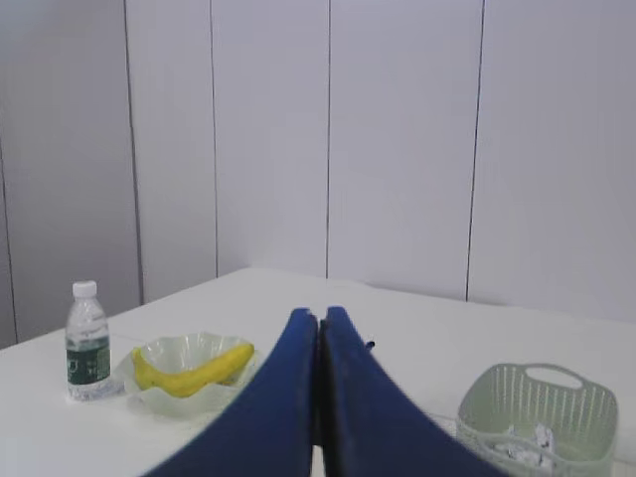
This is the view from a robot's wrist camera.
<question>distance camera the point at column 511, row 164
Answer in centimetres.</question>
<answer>about 111.0 cm</answer>
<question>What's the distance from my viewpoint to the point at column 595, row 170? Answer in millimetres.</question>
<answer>about 1039 mm</answer>
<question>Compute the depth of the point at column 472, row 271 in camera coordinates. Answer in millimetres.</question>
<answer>about 1198 mm</answer>
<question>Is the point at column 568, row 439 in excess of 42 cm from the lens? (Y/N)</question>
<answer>Y</answer>
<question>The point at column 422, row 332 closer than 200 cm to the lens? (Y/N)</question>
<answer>Y</answer>
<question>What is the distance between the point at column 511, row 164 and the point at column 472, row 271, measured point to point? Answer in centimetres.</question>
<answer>about 27.4 cm</answer>
